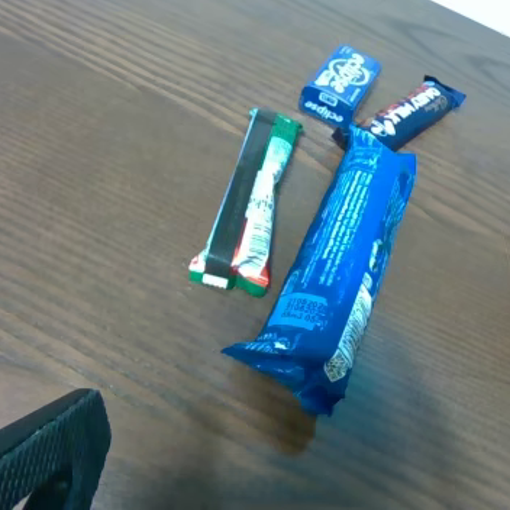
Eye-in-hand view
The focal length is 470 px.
tcp to the long blue packet near <302, 351> along the approach axis, how far
Answer: 0.081m from the fingertips.
am I lined up on the small blue packet near <333, 94> to within 0.01m
Answer: Nope.
what's the forward distance to the small blue packet near <333, 94> from the fingertips along the gripper's pointing direction
Answer: Something like 0.274m.
